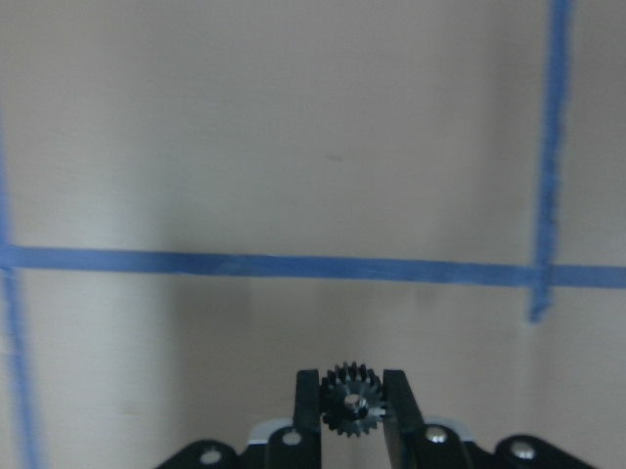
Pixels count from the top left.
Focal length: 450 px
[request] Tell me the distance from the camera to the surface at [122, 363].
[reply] Around 21.4 cm.
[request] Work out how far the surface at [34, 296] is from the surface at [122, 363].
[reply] Around 5.1 cm.
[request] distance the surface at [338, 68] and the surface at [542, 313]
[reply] Around 14.2 cm.
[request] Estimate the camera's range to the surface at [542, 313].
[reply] Around 20.6 cm.
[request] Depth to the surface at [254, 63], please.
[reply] Around 19.1 cm.
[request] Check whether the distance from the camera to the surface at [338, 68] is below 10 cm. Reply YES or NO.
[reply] NO.
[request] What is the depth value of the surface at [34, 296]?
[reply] Around 21.0 cm.
